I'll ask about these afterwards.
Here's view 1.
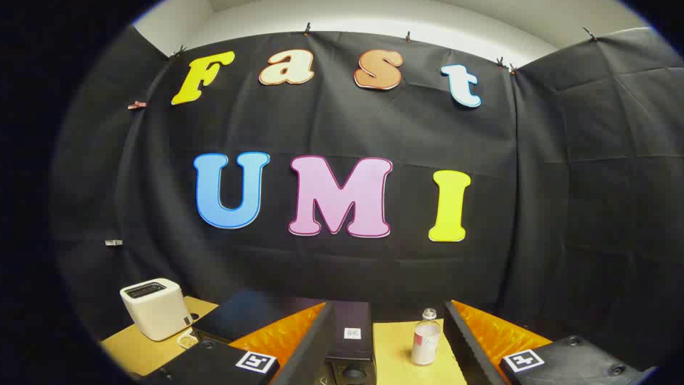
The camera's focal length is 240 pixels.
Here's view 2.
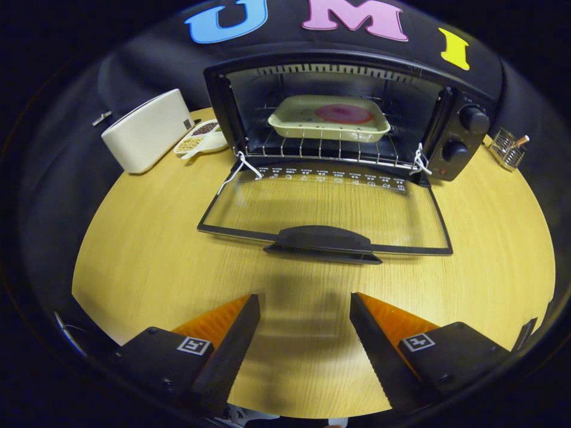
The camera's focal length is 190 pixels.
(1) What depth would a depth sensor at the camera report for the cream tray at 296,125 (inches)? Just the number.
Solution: 8.7
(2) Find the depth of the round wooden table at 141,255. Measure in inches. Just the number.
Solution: 9.3
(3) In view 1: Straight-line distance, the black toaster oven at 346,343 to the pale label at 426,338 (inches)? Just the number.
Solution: 7.8
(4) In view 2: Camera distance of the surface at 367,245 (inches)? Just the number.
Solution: 6.4
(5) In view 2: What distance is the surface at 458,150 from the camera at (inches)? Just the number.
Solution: 6.0
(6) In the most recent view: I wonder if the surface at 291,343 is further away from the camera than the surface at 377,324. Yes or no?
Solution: Yes.
